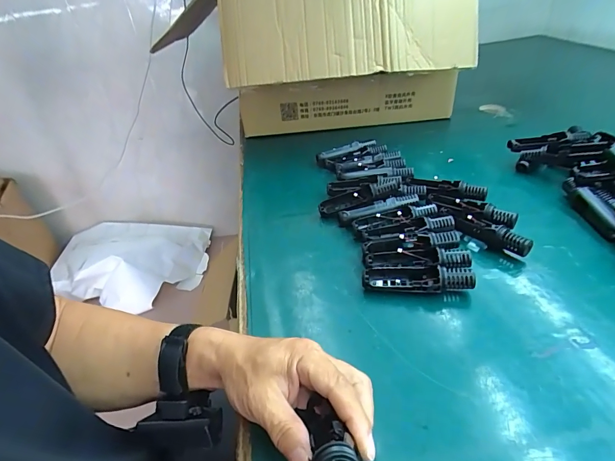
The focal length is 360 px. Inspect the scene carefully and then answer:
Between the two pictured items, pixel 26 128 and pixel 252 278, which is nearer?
pixel 252 278

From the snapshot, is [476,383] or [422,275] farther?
[422,275]

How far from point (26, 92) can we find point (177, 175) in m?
0.661

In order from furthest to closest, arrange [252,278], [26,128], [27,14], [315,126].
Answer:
[26,128] → [27,14] → [315,126] → [252,278]

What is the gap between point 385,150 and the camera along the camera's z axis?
0.684 meters

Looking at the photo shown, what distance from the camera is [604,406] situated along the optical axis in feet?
0.994

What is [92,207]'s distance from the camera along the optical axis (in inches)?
69.80

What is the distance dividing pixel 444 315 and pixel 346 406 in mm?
199

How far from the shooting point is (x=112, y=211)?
5.808 ft

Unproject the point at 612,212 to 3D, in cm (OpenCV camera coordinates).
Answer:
(40.8, -2.3, 49.2)

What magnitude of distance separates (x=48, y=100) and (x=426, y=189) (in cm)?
160.5

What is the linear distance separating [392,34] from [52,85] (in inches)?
54.42

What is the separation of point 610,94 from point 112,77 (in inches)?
76.80

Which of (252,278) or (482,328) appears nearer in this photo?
(482,328)

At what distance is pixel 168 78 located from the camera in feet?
4.509

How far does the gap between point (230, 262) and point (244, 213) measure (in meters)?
1.112

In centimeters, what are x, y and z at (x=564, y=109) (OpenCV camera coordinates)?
(105.5, -49.6, 150.6)

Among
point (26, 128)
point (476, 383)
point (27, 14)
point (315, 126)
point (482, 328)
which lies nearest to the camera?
point (476, 383)

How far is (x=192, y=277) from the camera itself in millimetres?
1586

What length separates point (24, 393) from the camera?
0.742ft

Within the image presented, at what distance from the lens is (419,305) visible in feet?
1.377

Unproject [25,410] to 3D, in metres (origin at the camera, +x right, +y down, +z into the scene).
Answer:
(-0.179, 0.114, 0.221)

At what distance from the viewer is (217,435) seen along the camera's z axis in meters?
0.317
